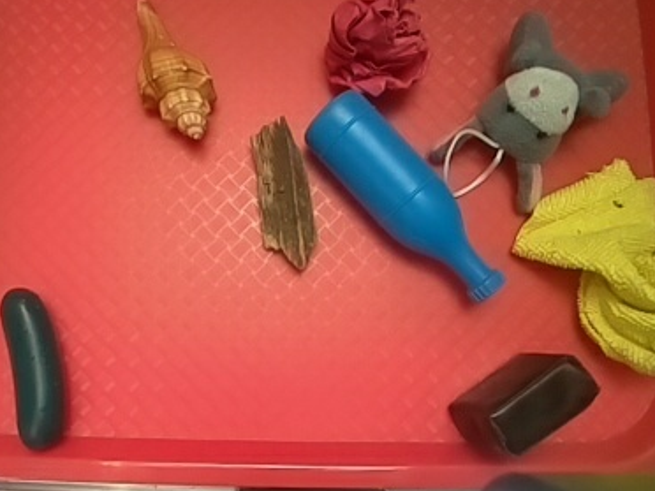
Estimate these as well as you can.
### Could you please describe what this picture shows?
Several assorted objects, including a seashell, a bottle, a soft toy and a cloth, are spread out on a red tray.

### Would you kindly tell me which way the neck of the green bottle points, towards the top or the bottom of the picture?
The bottle is actually blue, and its neck points towards the bottom.

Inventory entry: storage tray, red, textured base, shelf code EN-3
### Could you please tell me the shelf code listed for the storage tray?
The shelf code listed for the storage tray is EN-3.

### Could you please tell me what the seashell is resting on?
The red tray.

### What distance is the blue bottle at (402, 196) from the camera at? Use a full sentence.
From the lens, the blue bottle at (402, 196) is about 27.1 cm away.

